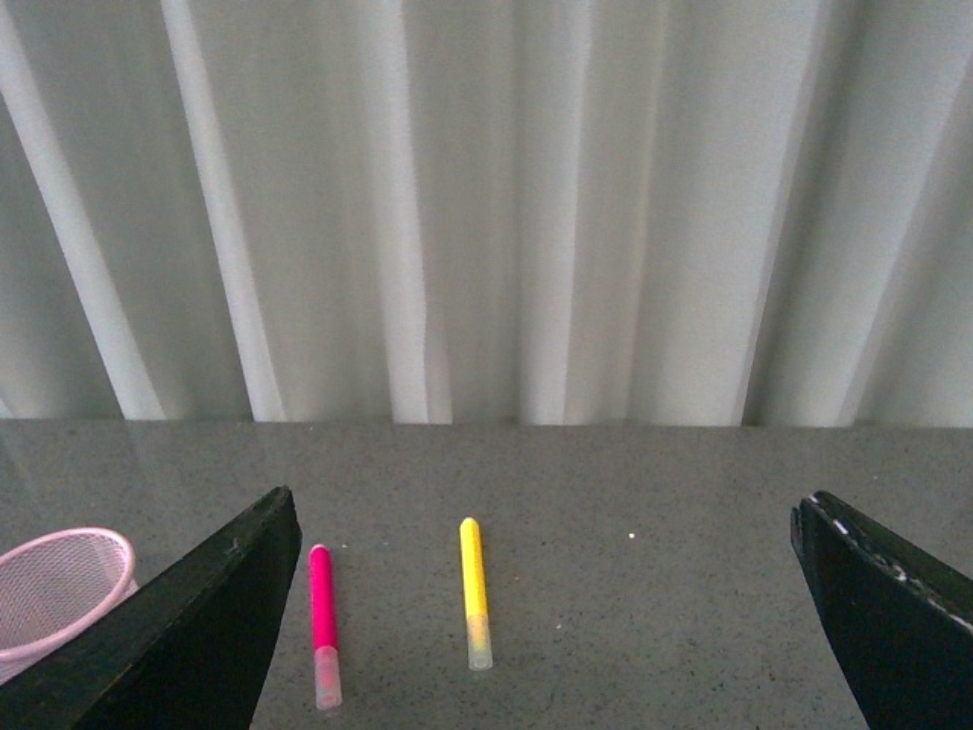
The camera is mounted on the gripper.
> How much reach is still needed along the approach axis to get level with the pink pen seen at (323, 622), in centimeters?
19.9
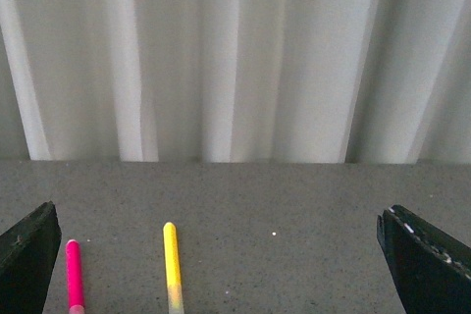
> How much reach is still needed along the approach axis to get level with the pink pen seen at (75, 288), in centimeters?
20.1
